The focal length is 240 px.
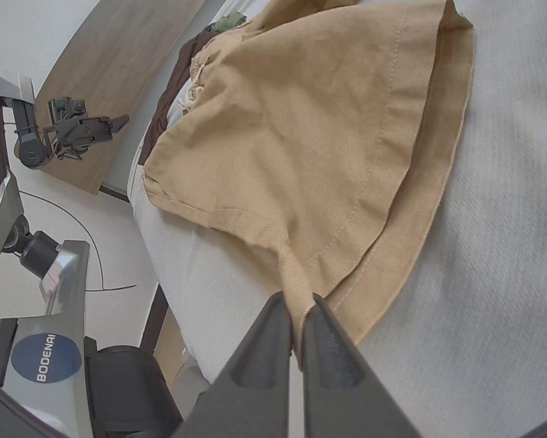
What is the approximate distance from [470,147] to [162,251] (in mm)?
390

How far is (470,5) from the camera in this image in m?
0.09

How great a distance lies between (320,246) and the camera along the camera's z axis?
133 millimetres

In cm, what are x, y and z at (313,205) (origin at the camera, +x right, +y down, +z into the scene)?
(2.3, -0.8, 14.2)

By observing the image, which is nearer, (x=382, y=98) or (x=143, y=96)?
(x=382, y=98)

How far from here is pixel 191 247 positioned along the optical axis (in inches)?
11.28

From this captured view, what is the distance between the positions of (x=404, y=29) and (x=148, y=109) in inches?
42.44

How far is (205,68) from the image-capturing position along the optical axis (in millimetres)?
384

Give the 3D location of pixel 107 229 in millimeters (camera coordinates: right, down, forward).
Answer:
(-756, 75, 1017)

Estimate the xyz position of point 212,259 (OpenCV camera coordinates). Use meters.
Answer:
(-0.060, 0.041, 0.241)

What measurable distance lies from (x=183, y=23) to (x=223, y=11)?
22.3 centimetres

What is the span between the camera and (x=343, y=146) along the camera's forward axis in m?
0.13

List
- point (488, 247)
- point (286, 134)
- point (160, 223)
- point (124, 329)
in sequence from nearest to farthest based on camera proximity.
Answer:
point (488, 247)
point (286, 134)
point (160, 223)
point (124, 329)

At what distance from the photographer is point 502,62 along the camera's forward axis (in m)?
0.08

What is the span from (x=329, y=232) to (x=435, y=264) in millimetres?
56

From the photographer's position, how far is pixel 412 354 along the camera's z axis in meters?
0.09

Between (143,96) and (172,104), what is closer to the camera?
(172,104)

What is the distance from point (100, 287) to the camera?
42.08 inches

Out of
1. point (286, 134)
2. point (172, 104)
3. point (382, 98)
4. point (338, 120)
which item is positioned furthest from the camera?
point (172, 104)

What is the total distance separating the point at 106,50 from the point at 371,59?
112.4cm

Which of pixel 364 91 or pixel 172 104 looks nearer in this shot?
pixel 364 91

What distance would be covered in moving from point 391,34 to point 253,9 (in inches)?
22.27

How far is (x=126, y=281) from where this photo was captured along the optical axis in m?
1.13
